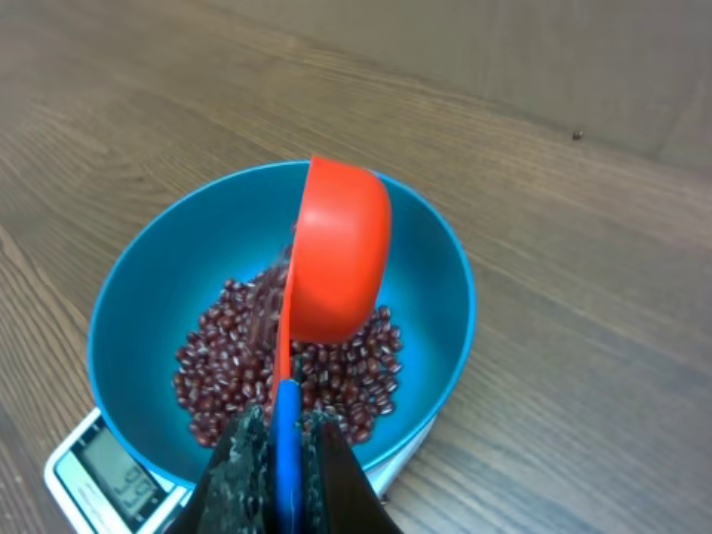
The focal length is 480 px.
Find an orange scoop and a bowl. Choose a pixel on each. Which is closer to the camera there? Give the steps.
Orange scoop: pixel (341, 232), depth ≈ 14.0 cm
Bowl: pixel (217, 238), depth ≈ 27.5 cm
Depths: 14.0 < 27.5
Answer: orange scoop
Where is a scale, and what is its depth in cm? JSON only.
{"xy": [117, 499], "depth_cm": 25.2}
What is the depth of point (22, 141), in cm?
51.5
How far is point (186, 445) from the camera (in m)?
0.22
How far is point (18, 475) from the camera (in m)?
0.29
